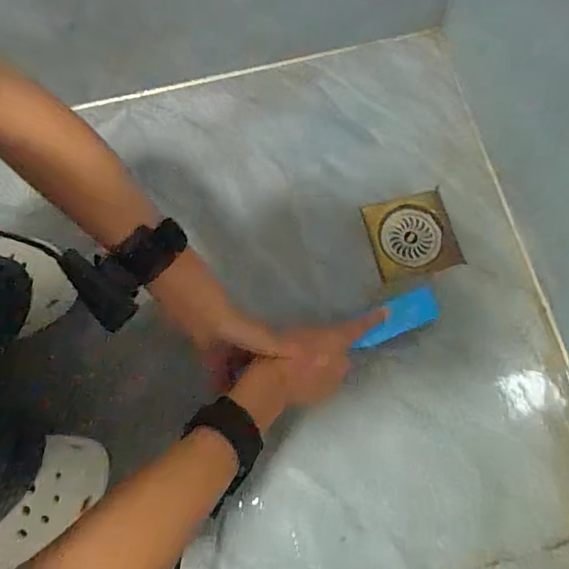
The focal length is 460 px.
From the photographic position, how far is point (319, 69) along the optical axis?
0.601m

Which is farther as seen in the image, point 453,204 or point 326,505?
point 453,204

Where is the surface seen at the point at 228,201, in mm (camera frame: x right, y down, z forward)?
(-69, -104, 567)

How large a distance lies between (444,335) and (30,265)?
0.446m

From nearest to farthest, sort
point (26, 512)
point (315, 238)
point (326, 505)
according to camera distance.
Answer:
point (26, 512) < point (326, 505) < point (315, 238)

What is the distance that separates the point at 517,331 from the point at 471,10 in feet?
1.299

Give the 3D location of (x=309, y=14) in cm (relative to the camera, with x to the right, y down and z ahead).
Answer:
(3.1, -33.1, 55.1)

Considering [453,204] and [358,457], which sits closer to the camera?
[358,457]

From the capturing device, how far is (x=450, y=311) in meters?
0.512

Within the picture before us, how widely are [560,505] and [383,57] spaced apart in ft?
1.834

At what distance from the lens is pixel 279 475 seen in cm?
48.2

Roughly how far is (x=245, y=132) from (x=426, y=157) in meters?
0.235

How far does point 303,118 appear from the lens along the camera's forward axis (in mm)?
594

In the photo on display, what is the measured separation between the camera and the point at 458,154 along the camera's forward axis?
1.877ft

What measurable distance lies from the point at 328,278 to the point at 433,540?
290 mm

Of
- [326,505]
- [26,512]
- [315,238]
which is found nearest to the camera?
[26,512]

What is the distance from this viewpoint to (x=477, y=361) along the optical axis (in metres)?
0.488

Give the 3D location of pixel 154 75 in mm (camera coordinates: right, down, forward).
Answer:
(-164, -266, 581)

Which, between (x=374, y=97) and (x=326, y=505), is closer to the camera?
(x=326, y=505)

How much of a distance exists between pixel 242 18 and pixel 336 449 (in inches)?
19.70

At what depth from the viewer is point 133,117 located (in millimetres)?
588

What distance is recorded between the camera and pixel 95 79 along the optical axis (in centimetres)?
56.7

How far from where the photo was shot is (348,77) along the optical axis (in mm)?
597
